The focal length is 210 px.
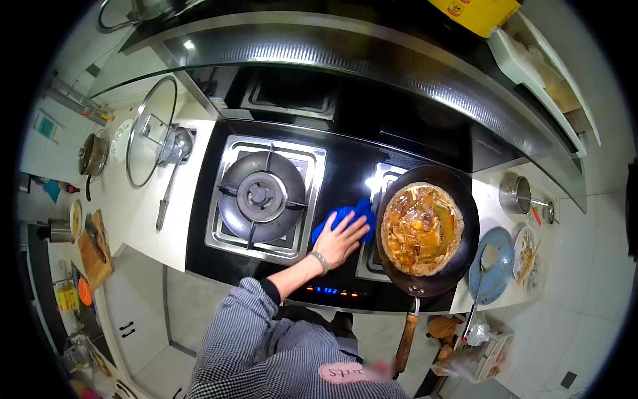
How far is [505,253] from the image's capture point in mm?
556

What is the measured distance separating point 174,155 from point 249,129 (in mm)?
269

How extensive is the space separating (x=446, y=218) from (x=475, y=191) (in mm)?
242

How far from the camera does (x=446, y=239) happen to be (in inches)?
20.03

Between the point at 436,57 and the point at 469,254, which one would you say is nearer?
the point at 436,57

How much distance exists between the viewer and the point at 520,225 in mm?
595

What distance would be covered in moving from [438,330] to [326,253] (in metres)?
1.335

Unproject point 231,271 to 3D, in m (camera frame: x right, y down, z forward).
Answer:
(-0.293, 0.181, 0.536)

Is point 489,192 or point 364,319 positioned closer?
point 489,192

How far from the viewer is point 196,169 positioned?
524 mm

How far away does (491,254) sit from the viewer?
1.866ft

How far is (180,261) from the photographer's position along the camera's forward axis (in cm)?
49.7

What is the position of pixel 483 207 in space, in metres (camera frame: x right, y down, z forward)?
(0.573, -0.010, 0.610)

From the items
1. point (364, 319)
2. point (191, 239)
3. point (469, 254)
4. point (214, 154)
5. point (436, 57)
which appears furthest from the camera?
point (364, 319)

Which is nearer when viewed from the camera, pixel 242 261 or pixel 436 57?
pixel 436 57

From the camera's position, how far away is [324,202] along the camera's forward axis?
0.558 m

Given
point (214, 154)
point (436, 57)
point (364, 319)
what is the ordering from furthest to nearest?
point (364, 319) > point (214, 154) > point (436, 57)

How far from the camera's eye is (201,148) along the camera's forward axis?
531 mm

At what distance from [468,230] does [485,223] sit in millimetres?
209

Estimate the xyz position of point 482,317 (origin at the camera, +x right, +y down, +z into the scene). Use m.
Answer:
(0.915, 0.640, 0.843)

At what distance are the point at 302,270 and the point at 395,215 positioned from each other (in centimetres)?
26.3

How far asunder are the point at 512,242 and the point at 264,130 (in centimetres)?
96.9

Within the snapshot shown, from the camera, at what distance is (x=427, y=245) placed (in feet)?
1.613
